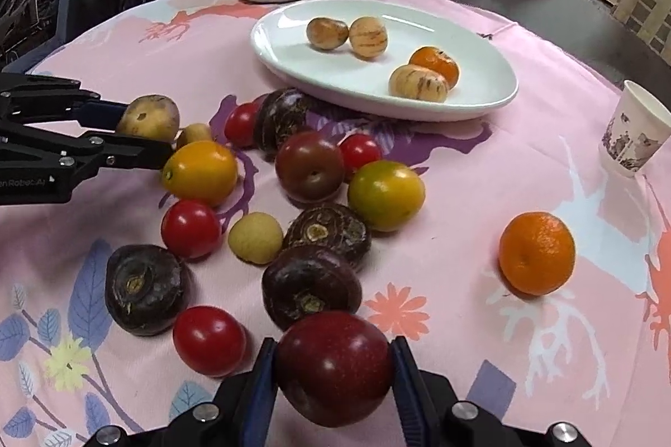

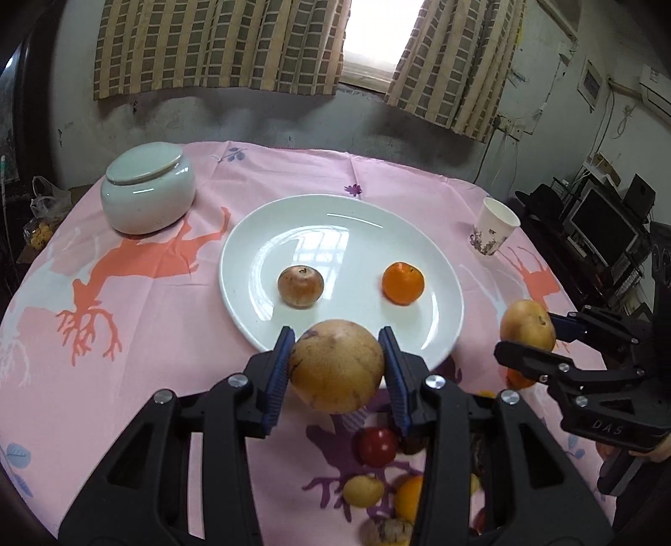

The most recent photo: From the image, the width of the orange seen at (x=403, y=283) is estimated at 5 centimeters.
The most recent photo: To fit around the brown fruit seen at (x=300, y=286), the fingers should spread 4 centimeters.
